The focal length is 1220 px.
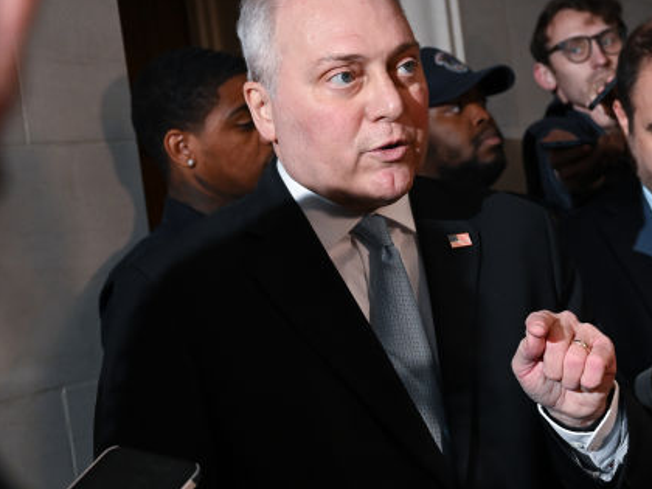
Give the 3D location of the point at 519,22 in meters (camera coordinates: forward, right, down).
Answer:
(4.86, 0.77, -0.89)

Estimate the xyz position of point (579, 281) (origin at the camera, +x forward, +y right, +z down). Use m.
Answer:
(2.18, 0.46, 0.07)

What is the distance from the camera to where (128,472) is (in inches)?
43.7

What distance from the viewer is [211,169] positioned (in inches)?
121

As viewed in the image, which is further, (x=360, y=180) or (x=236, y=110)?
(x=236, y=110)

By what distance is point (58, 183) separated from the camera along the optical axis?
3008mm

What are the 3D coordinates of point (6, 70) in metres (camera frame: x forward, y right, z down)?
(0.55, -0.13, -0.07)

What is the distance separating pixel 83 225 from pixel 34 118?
0.91 ft

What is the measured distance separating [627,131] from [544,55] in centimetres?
133

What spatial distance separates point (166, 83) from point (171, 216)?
391 mm

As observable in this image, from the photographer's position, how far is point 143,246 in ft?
7.36

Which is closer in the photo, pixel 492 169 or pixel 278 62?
pixel 278 62

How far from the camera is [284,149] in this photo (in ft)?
6.43

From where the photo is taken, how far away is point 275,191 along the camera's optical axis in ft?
6.44

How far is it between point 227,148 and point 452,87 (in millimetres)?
590

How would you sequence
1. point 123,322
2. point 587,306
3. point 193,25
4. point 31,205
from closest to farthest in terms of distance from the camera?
point 123,322
point 587,306
point 31,205
point 193,25

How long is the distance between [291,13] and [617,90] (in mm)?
1027

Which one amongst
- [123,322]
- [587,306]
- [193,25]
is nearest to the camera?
[123,322]

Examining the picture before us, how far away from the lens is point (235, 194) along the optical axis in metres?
3.07

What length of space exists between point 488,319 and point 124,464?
0.97m

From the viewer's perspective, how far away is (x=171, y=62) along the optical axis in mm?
3118

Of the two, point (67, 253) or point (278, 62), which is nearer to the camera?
point (278, 62)

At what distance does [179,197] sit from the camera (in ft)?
10.2
